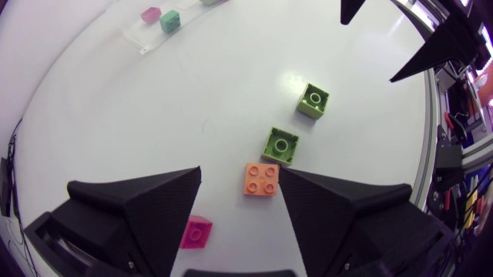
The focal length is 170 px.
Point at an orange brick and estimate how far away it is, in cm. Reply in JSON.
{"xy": [261, 180], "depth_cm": 16.1}
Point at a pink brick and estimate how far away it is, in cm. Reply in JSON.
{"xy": [196, 232], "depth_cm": 14.1}
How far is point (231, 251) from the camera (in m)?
0.15
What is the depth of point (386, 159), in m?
0.18
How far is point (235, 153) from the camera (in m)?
0.19
